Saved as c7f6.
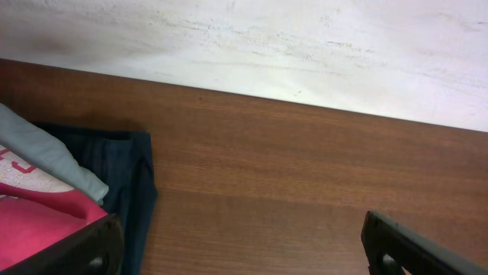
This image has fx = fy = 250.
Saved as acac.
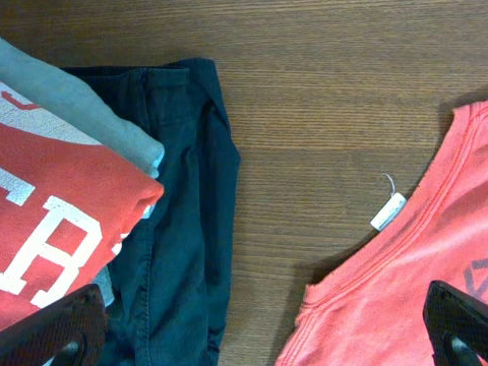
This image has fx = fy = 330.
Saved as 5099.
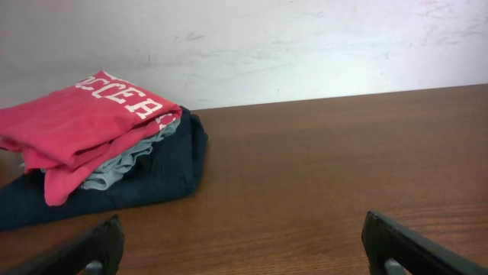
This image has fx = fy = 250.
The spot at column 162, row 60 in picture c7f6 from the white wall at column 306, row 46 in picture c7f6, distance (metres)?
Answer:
around 0.18 m
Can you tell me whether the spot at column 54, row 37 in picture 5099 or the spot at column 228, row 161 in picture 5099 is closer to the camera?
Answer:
the spot at column 228, row 161 in picture 5099
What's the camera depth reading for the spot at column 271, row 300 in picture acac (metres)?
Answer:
around 0.26 m
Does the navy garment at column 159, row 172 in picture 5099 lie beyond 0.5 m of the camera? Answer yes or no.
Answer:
no
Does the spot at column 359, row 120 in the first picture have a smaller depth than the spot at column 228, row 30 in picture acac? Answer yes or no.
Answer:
no
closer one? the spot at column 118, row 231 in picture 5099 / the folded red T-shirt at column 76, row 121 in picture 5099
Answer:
the spot at column 118, row 231 in picture 5099
